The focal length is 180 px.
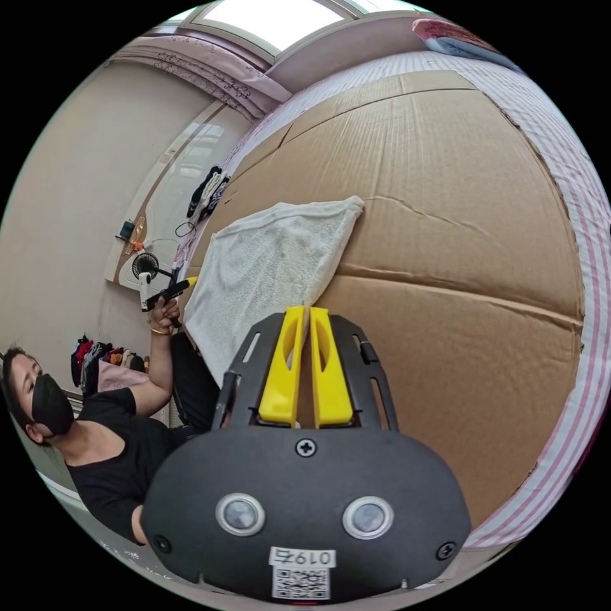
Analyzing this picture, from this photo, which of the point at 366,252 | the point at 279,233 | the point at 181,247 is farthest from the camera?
the point at 181,247

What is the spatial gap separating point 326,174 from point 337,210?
0.301m

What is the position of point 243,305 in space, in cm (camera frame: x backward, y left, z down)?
(-74.8, 27.3, -3.4)

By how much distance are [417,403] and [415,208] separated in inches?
17.91

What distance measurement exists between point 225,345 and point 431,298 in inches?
32.42

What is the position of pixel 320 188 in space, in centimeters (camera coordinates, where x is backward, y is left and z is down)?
(-62.5, -6.3, -52.1)

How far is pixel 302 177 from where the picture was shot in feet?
2.436

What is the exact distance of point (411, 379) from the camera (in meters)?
0.299

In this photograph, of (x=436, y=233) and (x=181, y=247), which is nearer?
(x=436, y=233)

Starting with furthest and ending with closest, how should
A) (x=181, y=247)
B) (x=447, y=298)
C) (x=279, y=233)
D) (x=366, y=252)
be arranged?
(x=181, y=247), (x=279, y=233), (x=366, y=252), (x=447, y=298)

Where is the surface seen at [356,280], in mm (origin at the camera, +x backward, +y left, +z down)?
(-435, -130, -83)

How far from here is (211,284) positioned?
1.110 m

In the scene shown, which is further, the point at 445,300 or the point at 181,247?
the point at 181,247

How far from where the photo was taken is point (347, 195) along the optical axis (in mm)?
516

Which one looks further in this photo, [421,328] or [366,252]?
[366,252]

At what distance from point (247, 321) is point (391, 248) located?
22.58 inches

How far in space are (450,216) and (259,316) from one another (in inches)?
26.02

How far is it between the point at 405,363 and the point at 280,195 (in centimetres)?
97.0

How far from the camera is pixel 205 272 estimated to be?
1253mm

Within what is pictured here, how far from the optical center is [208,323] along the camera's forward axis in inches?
40.43

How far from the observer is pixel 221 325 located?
882 mm

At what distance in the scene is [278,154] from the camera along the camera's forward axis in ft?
3.605

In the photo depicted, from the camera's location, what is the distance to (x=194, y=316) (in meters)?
1.266
